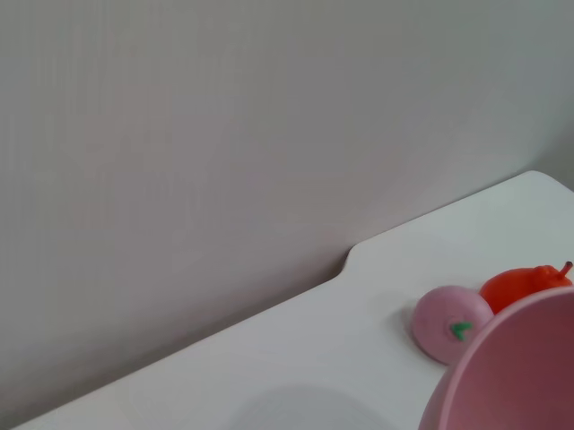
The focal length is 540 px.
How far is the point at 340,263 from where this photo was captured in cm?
53.8

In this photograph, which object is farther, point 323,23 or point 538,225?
point 538,225

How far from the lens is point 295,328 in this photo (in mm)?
436

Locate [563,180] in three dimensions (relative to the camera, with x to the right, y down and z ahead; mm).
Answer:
(455, -59, 888)

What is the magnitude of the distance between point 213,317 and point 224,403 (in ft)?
0.28

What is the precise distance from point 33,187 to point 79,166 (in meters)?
0.02

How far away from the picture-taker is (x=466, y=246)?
579 mm

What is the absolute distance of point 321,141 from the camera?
0.38 m

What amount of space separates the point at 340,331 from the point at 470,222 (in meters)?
0.25

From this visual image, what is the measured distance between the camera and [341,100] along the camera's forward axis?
365mm

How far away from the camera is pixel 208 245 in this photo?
37.4 cm

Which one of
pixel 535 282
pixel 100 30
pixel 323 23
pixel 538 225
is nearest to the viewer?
pixel 100 30

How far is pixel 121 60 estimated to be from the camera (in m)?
0.24

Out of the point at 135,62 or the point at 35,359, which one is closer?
the point at 135,62

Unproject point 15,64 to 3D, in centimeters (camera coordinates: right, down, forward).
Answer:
(-10.2, -5.9, 21.3)

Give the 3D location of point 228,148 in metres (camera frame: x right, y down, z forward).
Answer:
(-0.031, -0.041, 0.323)

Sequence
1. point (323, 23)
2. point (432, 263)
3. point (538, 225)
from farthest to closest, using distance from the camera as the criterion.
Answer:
point (538, 225)
point (432, 263)
point (323, 23)

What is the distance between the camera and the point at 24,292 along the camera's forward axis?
29.3 cm

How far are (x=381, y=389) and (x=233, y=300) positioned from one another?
0.13 meters

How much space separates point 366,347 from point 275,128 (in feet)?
0.66

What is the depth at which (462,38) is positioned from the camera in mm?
413

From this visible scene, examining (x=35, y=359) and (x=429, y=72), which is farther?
(x=429, y=72)

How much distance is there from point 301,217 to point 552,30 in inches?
11.88
